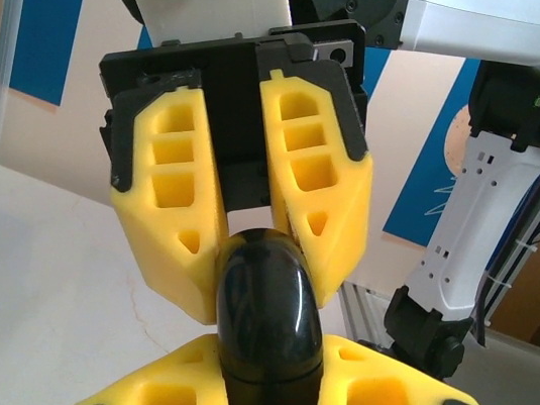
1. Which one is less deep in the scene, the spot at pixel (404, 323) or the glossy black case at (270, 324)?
The glossy black case at (270, 324).
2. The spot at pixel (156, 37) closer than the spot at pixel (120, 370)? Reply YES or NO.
YES.
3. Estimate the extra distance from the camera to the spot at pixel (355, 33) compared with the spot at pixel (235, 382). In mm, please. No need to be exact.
76 millimetres.
